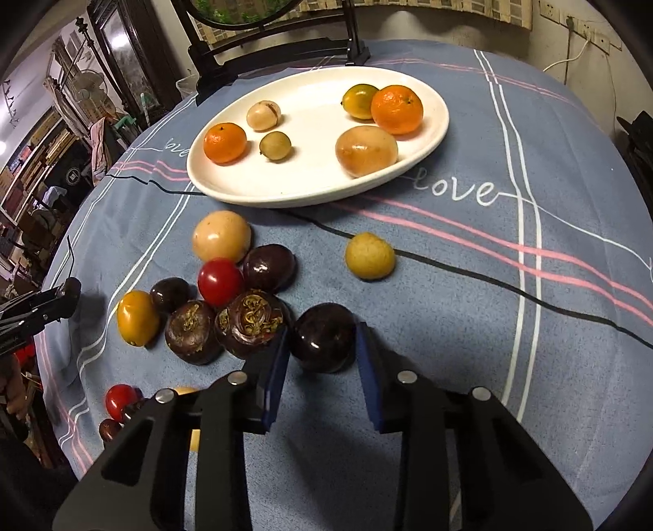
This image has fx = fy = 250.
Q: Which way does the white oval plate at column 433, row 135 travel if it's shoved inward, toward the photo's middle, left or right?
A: left
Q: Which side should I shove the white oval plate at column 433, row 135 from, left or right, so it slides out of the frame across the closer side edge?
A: left
